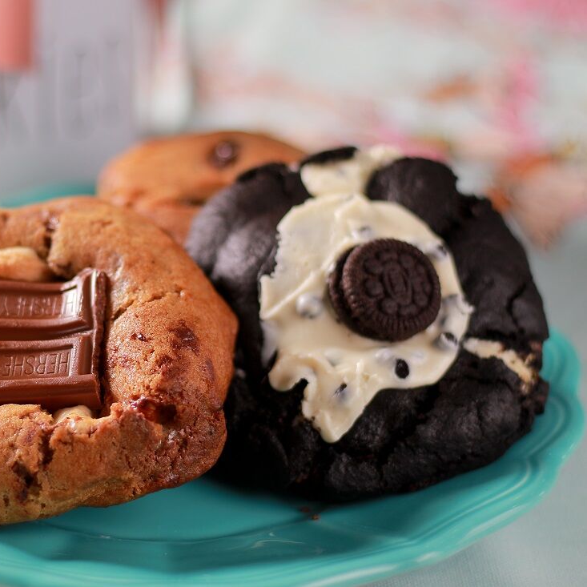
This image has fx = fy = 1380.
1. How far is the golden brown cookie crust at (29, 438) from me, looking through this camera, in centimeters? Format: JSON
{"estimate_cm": 32.4}
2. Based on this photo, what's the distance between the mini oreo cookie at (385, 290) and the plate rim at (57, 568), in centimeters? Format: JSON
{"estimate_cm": 11.2}
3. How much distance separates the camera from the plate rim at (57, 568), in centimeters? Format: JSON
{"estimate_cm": 31.1}
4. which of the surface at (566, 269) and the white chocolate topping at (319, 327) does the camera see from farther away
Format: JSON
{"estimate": "surface at (566, 269)"}
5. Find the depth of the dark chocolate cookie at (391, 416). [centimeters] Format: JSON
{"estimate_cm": 35.4}
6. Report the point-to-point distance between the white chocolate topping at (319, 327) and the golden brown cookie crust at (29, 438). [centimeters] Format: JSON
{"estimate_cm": 8.4}
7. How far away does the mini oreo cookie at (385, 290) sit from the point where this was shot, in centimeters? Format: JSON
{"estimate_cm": 35.5}
